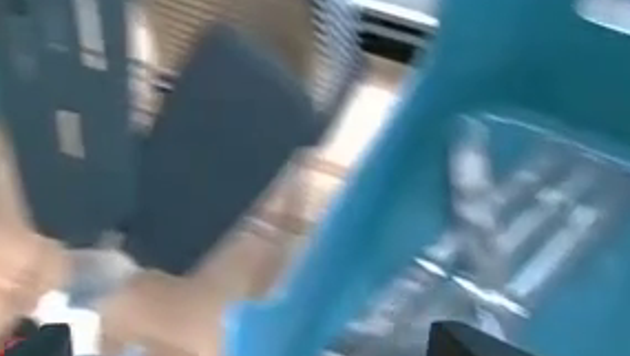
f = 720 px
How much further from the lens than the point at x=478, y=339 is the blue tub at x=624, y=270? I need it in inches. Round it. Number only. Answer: 12
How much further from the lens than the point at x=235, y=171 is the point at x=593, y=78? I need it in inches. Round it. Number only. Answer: 3
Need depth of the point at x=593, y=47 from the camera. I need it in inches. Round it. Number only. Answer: 16
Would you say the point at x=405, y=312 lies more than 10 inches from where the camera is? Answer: yes
